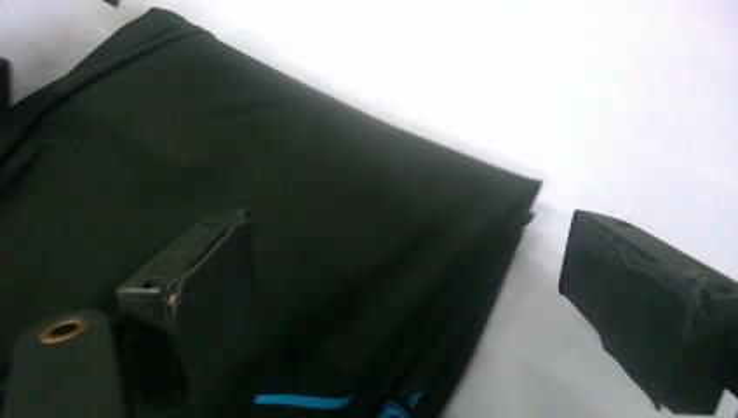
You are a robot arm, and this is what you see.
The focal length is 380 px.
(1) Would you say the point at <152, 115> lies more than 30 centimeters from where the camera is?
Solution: no
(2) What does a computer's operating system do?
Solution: It manages the computer's hardware and lets other programs run on it.
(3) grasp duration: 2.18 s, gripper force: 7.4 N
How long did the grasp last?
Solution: 2.18 s
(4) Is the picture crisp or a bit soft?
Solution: A bit soft and grainy
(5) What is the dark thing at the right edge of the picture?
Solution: A gripper finger
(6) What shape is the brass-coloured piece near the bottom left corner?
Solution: It is a round ring with a hole in the middle.
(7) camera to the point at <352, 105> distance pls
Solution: 19.3 centimeters
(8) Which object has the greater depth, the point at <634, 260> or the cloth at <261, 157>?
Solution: the cloth at <261, 157>
